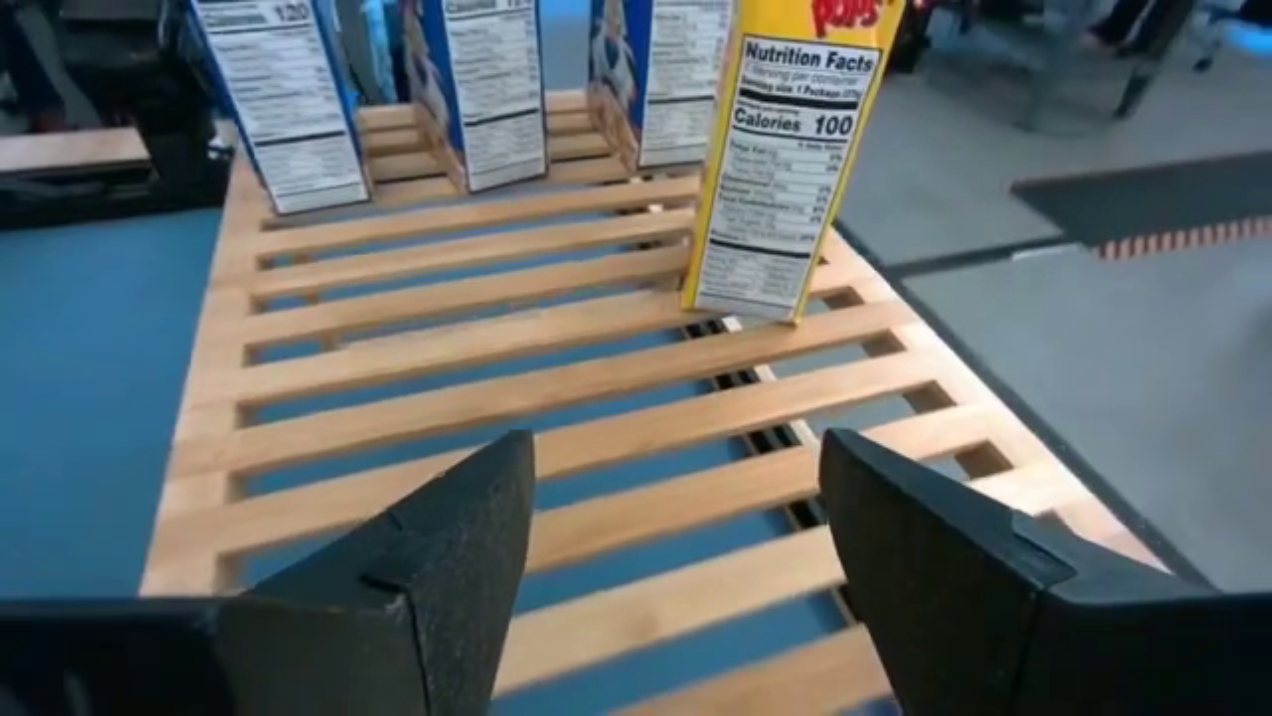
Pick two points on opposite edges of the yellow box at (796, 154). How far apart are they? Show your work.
Actual span ≈ 4.0 cm
Edge pixels: (711, 138), (849, 165)
Span in the image = sqrt((849 - 711)^2 + (165 - 138)^2) = 141 px
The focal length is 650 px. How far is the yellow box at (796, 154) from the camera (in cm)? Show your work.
Depth = focal length * actual span / span in the image = 650 * 4.0 / 141 = 18.4 cm
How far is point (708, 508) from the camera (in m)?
0.18
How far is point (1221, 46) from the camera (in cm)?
352.9
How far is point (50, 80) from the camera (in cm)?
150.2
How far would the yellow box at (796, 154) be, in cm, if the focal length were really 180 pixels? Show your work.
Depth = focal length * actual span / span in the image = 180 * 4.0 / 141 = 5.1 cm
